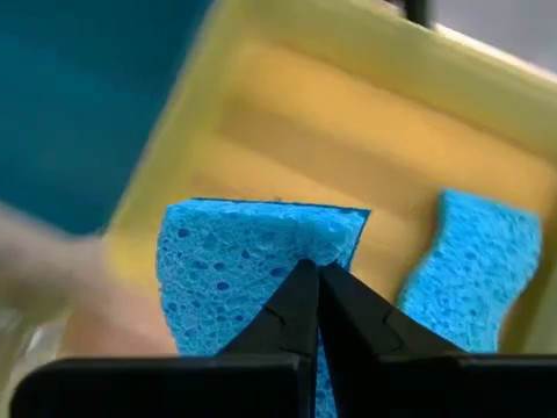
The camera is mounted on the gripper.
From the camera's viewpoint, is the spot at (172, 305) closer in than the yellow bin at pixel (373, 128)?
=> yes
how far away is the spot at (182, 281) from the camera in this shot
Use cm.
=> It's roughly 12.0 cm from the lens.
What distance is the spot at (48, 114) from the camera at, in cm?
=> It's about 26.7 cm away.
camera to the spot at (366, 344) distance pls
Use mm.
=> That's 62 mm.
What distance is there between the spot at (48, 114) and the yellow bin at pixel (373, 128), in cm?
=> Just about 22.9 cm.
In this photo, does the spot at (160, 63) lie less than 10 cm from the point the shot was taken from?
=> no
